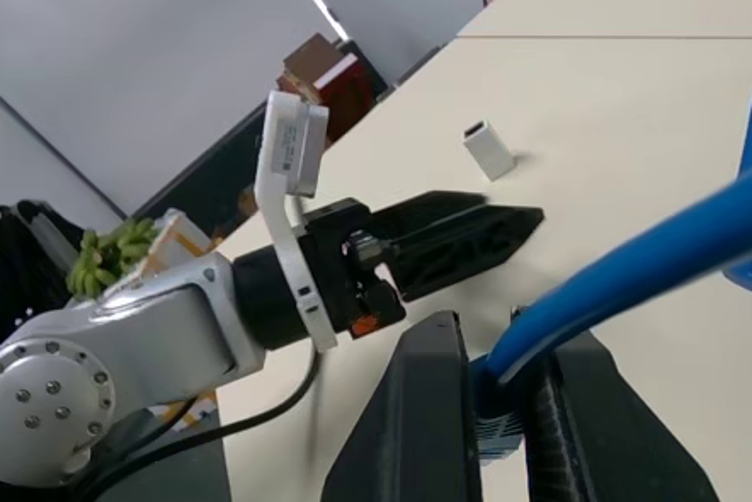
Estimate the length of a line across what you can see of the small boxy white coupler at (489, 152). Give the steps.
Actual size ~ 3.8 cm
Endpoints: (470, 126), (505, 174)
Size in pixels = sqrt((505 - 470)**2 + (174 - 126)**2) = 59 px
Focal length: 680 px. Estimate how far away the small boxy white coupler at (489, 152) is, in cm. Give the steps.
Distance from the camera = focal length * actual size / size in pixels = 680 * 3.8 / 59 = 43.8 cm
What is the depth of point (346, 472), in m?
0.067
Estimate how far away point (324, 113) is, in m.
0.285
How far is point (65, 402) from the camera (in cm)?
26.8
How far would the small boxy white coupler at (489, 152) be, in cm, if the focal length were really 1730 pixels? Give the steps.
Distance from the camera = focal length * actual size / size in pixels = 1730 * 3.8 / 59 = 111.4 cm
